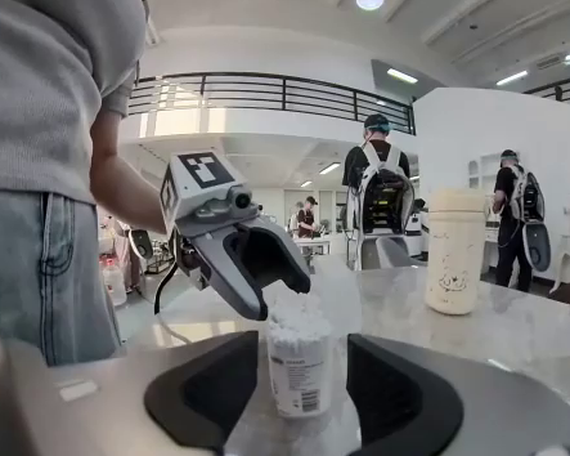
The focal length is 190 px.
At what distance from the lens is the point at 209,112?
2936 millimetres

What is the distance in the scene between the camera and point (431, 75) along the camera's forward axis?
3.740 meters

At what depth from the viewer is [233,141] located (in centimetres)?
353.0

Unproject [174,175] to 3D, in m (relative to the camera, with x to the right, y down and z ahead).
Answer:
(-0.111, -0.052, 0.181)

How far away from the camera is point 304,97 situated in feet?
10.972

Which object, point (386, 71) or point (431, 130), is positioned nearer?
point (431, 130)

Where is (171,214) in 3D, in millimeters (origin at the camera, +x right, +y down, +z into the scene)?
(-120, -15, 193)

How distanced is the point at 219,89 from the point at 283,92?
3.840 feet

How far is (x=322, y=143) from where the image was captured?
3.650 metres

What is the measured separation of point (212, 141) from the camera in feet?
11.780

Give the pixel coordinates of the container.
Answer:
[297,370]

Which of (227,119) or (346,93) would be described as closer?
(227,119)

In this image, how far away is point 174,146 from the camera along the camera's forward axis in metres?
3.856

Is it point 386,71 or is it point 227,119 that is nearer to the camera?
point 227,119

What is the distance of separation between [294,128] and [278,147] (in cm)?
77.6

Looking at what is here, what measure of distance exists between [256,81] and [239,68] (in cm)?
45.1

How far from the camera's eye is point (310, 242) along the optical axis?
347.8cm

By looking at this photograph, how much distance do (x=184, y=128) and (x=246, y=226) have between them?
352.9cm
